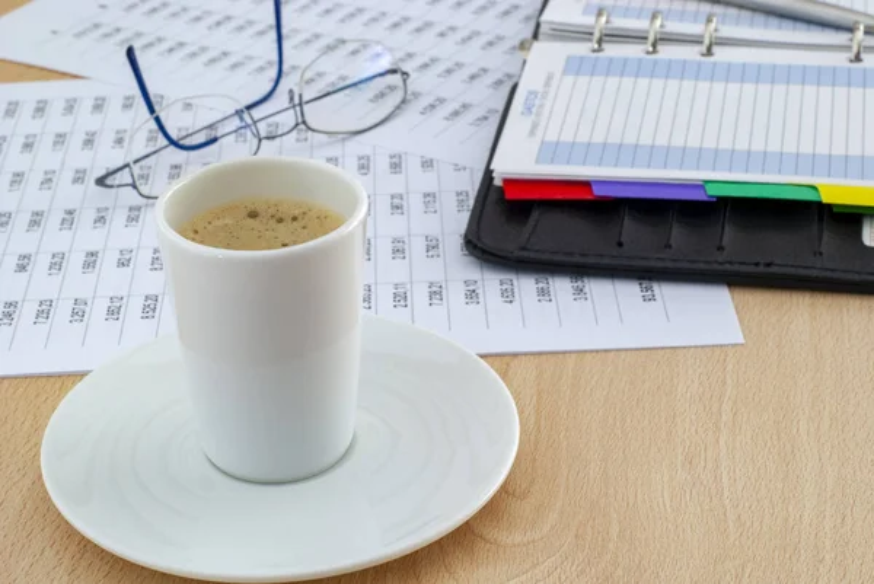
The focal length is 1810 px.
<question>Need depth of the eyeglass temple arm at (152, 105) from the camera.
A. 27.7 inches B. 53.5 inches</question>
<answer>A.</answer>
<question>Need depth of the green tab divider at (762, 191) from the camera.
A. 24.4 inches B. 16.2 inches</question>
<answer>A.</answer>
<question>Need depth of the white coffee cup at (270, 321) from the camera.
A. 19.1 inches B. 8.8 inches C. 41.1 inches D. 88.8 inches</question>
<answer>A.</answer>
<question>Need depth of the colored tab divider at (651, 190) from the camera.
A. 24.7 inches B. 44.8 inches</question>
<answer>A.</answer>
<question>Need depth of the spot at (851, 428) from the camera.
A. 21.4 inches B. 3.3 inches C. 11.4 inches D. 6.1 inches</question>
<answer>A.</answer>
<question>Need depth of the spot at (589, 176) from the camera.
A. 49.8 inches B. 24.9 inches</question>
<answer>B.</answer>
